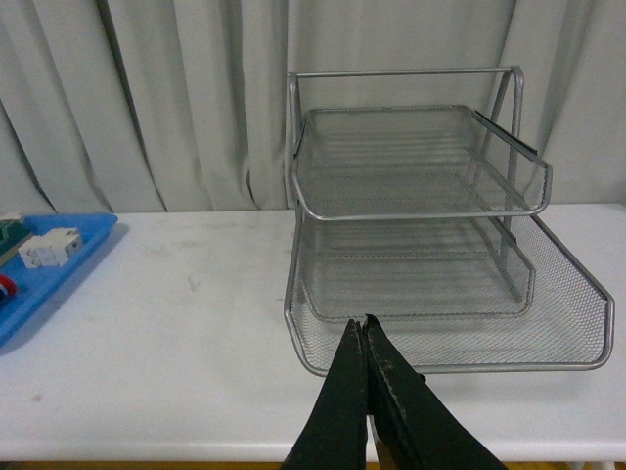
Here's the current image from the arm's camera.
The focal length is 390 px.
The distance between the camera and pixel <183, 294> comes out to 0.544 meters.
The distance between the camera and pixel <528, 149> comes out to 0.420 meters.
The distance between the camera and pixel <183, 131> comes out to 0.657 meters.
